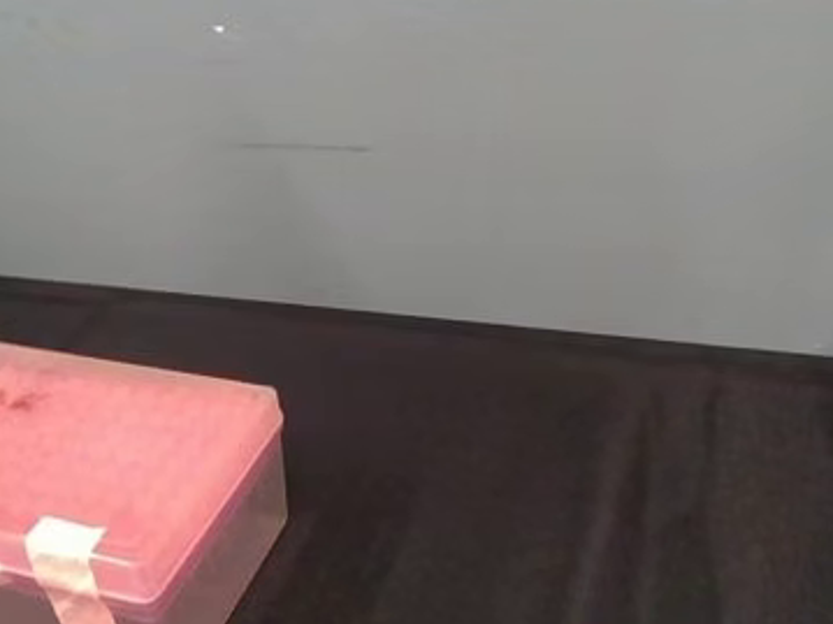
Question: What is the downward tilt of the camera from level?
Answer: 31 deg

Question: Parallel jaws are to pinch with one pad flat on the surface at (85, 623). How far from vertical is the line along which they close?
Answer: 89 deg

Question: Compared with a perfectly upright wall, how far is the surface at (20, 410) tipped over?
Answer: 89 deg

